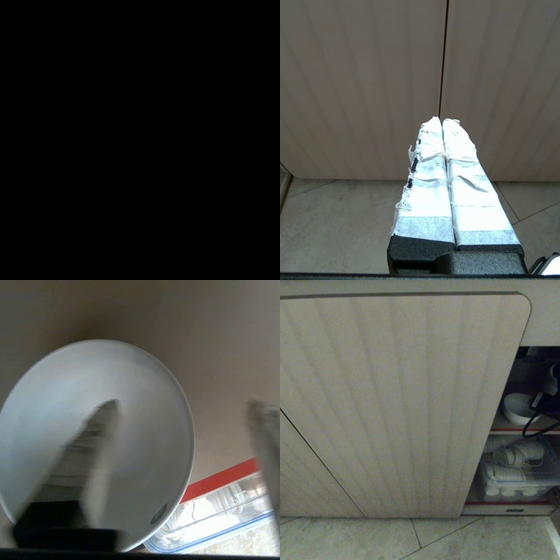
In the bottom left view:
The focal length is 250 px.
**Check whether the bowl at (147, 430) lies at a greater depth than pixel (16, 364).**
Nope

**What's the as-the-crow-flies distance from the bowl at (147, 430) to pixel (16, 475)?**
86 mm

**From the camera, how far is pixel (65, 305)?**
240 mm

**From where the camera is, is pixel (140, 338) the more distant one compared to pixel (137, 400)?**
Yep

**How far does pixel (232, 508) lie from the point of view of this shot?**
347 mm

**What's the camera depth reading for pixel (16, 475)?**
162 mm

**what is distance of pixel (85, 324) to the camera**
230 mm

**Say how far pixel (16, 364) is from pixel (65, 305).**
71 mm

